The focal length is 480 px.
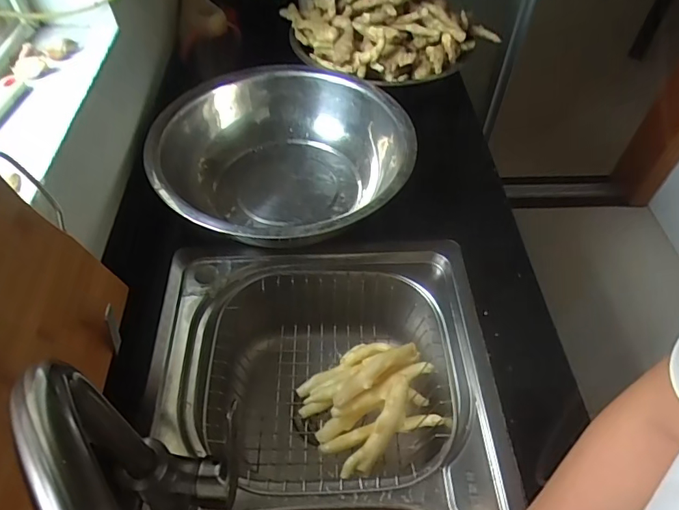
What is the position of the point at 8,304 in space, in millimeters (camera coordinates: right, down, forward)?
(-259, 39, 380)

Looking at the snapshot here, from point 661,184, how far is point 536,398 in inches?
64.04

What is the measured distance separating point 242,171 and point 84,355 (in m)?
0.442

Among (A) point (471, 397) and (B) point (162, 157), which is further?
(B) point (162, 157)

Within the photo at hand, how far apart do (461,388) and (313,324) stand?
26.6 cm

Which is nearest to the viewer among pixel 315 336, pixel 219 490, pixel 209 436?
pixel 219 490

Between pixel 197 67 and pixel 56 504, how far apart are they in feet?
2.942

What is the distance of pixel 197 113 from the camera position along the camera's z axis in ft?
2.468

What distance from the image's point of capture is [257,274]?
0.689m

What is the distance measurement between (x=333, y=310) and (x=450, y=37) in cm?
50.1

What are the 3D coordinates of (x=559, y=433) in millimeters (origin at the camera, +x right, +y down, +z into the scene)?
(238, 193, 525)

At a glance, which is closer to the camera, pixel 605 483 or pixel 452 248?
pixel 605 483

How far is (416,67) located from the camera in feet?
2.698

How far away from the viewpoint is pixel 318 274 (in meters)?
0.697

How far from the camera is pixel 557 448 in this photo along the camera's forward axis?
514 millimetres

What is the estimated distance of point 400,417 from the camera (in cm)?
61.4

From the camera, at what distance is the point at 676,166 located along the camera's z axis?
1.707m

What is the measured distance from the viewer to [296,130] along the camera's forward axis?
0.862 m

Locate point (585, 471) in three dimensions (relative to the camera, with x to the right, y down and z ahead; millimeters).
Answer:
(201, 177, 397)

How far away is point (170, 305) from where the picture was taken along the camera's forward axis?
655 millimetres

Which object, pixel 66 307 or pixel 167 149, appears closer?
pixel 66 307

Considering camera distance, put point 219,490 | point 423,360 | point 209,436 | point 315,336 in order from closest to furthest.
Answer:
point 219,490 < point 209,436 < point 423,360 < point 315,336

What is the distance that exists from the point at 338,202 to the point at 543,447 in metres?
0.436
